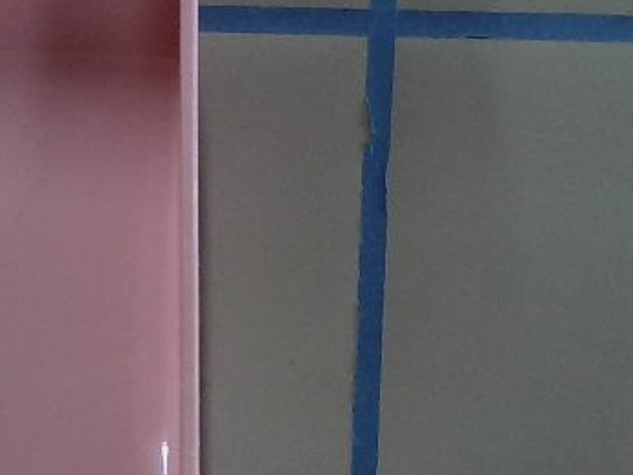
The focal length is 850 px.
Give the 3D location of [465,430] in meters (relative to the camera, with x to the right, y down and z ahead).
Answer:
(0.056, 0.074, 0.339)

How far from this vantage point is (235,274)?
32.6 cm

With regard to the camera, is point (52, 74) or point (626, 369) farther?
point (626, 369)

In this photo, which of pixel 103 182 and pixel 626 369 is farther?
pixel 626 369

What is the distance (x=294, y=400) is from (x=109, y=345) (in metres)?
0.075

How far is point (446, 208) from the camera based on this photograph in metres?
0.332

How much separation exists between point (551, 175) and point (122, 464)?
0.199 metres

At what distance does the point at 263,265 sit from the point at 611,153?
139 millimetres

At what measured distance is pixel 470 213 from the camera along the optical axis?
333 mm

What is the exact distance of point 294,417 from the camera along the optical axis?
33.2 centimetres

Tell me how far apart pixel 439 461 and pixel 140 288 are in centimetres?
13.3

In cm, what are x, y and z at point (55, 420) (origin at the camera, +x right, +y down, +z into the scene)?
(-10.1, 7.1, 32.2)

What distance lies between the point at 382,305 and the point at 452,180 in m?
0.055

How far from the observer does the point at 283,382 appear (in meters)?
0.331

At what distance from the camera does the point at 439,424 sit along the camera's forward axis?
0.338m

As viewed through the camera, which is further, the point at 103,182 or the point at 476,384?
the point at 476,384

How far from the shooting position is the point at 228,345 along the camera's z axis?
32.8 cm

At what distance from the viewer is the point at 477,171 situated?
1.090 feet

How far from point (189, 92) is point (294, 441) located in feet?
0.542

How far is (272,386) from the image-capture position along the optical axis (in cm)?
33.1

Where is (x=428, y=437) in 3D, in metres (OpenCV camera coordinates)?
(0.042, 0.077, 0.338)
